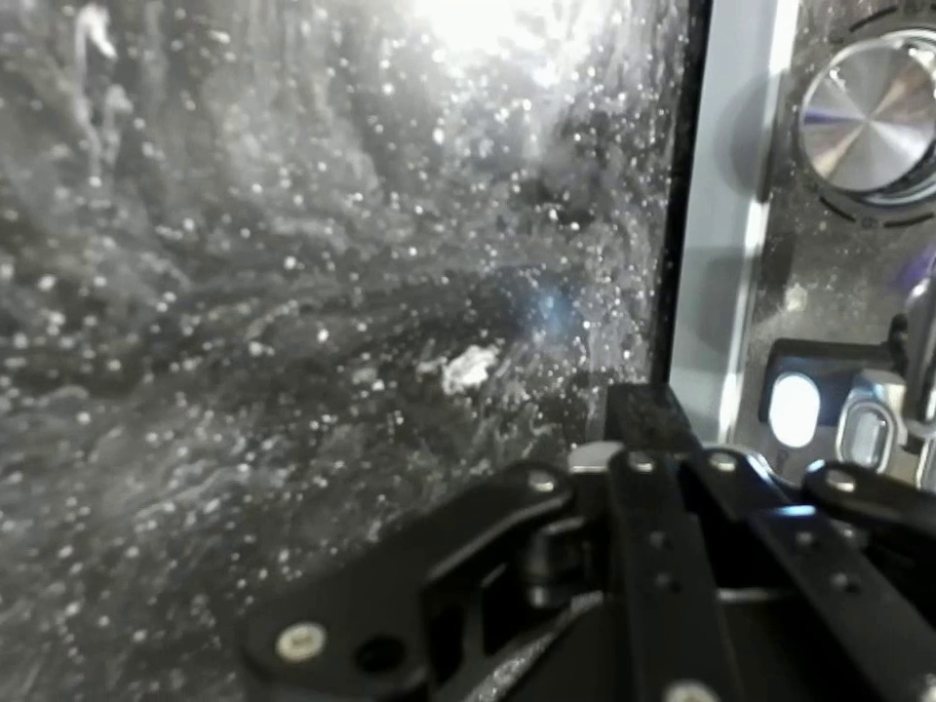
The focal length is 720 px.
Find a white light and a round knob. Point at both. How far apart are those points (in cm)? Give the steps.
White light: at (795, 391), depth ≈ 16.1 cm
Round knob: at (898, 105), depth ≈ 12.4 cm
Difference in the image plane ≈ 5.2 cm
Depth difference = 16.1 − 12.4 = 3.7 cm
Straight-line distance = √(difference in the image plane² + depth difference²) = √(5.2² + 3.7²) = 6.4 cm
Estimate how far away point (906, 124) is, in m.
0.124
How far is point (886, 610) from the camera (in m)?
0.083
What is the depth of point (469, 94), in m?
0.140
